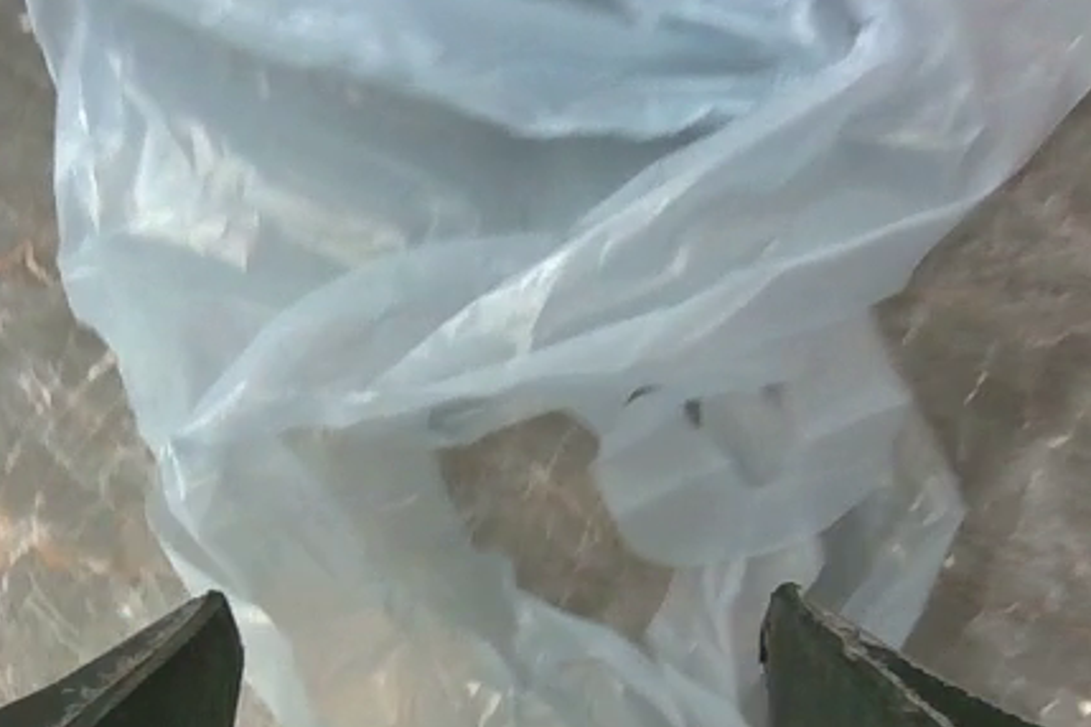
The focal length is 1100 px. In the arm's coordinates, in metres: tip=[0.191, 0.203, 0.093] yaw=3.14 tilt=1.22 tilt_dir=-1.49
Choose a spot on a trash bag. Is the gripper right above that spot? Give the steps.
Trash bag: at (489, 369)
Going straight down, the gripper lands at: (584, 689)
Offset right in the picture ≈ -0.003 m
Offset up in the picture ≈ 0.040 m
Picture right, in the arm's axes = (cos(yaw), sin(yaw)) = (cos(3.14), sin(3.14)) = (-1.000, 0.002)
Picture up, in the arm's axes = (-sin(yaw), cos(yaw)) = (-0.002, -1.000)
Move = offset right × picture right + offset up × picture up = -0.003 × (-1.000, 0.002) + 0.040 × (-0.002, -1.000) = (0.003, -0.040) m
New position = tip + move = (0.191, 0.203) + (0.003, -0.040) = (0.194, 0.163) m
Distance to move = √(0.003² + (-0.040)²) = 0.040 m
Lined up (within 0.02 m)? 0.040 ≥ 0.02, so no
